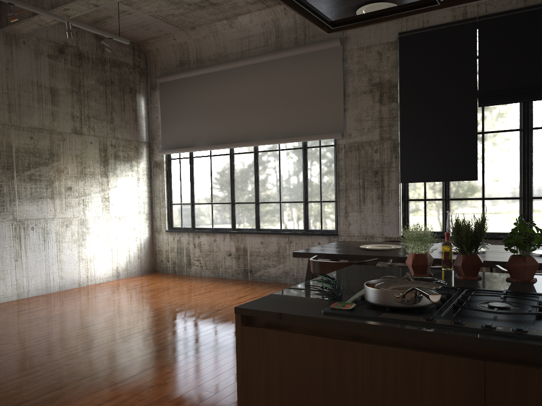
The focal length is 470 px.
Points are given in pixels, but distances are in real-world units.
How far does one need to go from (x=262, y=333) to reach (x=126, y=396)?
2819 mm

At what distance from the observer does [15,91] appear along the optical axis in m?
8.21

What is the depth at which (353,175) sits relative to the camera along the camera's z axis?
27.6 ft

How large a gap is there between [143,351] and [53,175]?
503cm

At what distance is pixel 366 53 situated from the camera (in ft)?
26.8

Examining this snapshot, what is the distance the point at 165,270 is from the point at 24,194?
142 inches

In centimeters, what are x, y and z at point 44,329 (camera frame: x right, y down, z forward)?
(-302, 149, 625)

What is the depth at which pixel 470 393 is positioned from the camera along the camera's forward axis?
138cm

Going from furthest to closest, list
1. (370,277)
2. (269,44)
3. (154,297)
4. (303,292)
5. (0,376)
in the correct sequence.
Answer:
(269,44)
(154,297)
(0,376)
(370,277)
(303,292)

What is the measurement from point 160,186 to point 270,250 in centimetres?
326

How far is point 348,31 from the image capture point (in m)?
8.32

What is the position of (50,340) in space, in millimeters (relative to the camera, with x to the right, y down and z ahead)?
(-2697, 1501, 5739)

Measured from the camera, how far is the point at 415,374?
1.47 meters

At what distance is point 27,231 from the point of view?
840cm

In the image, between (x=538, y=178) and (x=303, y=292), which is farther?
(x=538, y=178)

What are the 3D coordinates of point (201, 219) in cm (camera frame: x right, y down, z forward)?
(-154, 3, 1041)

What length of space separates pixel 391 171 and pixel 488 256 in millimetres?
3252

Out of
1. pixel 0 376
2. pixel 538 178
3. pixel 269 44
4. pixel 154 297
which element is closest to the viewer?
pixel 0 376

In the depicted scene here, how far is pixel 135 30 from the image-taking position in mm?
9819

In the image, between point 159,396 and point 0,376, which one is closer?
point 159,396

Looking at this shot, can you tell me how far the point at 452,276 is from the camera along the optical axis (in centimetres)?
238

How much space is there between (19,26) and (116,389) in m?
6.64
